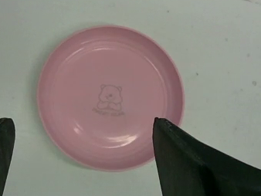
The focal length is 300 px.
Prompt: Give the depth of the round pink plate seen at (111, 96) relative to the camera. Report lengths in mm.
Response: Around 424 millimeters.

Prompt: Give the depth of the surface at (106, 183) relative to the camera. Report lengths in mm.
Response: Around 409 millimeters.

Prompt: Give the depth of the surface at (28, 5) relative to the camera. Report lengths in mm.
Response: Around 422 millimeters.

Prompt: Give the depth of the surface at (57, 144) relative to the camera. Report lengths in mm.
Response: Around 376 millimeters.

Prompt: Give the depth of the surface at (40, 37) relative to the camera. Report lengths in mm.
Response: Around 418 millimeters.

Prompt: Give the depth of the surface at (111, 176) relative to the camera. Report lengths in mm.
Response: Around 412 millimeters.

Prompt: The surface at (40, 37) to the round pink plate seen at (111, 96), how far (mm)?
Response: Around 132 millimeters.

